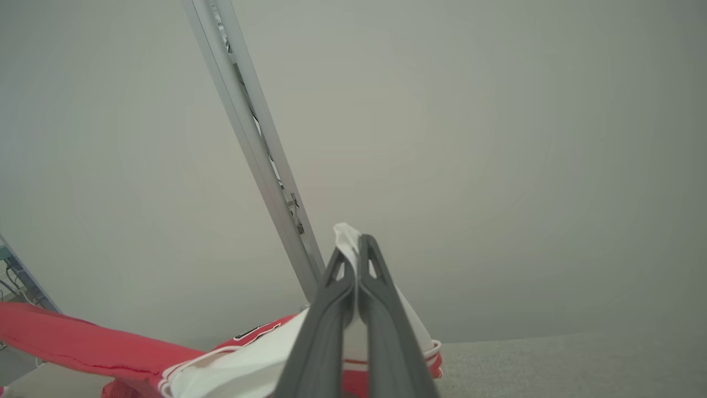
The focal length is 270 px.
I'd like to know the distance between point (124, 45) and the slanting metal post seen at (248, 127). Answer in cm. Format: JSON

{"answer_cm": 18.4}

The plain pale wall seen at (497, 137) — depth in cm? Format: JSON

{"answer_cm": 34.4}

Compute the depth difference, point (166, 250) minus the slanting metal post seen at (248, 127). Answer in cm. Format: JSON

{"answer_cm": 16.1}

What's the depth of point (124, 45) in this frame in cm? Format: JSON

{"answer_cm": 32.9}

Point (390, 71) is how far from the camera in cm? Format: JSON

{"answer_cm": 32.8}

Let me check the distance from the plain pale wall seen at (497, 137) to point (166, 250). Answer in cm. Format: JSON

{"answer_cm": 57.6}

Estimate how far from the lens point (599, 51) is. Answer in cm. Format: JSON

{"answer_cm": 29.4}

